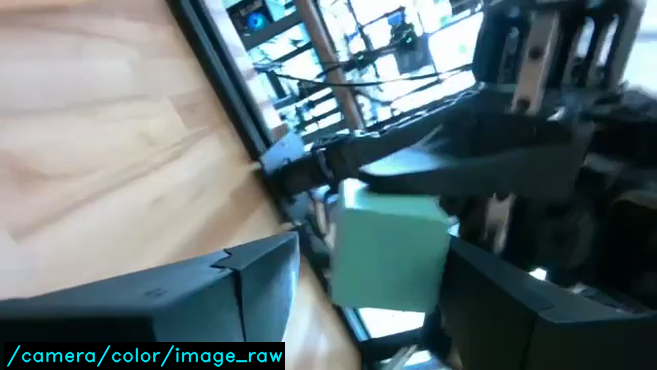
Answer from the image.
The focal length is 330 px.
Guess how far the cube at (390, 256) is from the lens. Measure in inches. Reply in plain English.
Depth: 3.7 inches.
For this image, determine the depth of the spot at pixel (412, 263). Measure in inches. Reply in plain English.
It's 3.7 inches away.
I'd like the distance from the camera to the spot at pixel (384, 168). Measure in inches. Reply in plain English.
Estimated at 4.5 inches.
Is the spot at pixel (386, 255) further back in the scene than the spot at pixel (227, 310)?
yes
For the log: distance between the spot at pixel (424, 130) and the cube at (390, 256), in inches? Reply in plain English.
15.9 inches
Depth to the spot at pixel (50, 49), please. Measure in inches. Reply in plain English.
I'd estimate 10.3 inches.
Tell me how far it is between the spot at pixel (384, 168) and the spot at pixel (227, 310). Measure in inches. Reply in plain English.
~2.8 inches
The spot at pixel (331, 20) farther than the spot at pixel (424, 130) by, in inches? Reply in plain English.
It's 50.2 inches deeper.
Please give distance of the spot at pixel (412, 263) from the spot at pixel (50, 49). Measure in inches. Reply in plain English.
Roughly 12.8 inches.
